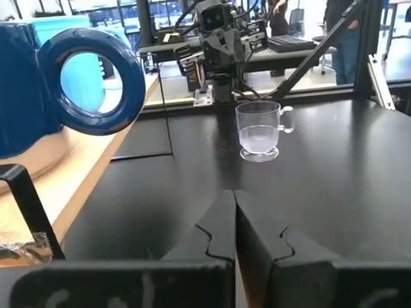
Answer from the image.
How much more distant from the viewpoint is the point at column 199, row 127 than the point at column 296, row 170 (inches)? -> ~8.5 inches
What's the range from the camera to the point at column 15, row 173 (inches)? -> ~4.1 inches
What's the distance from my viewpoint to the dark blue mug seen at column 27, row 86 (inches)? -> ~6.0 inches
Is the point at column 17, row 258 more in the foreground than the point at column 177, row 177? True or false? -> true
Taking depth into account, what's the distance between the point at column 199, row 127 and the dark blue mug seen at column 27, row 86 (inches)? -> ~19.5 inches
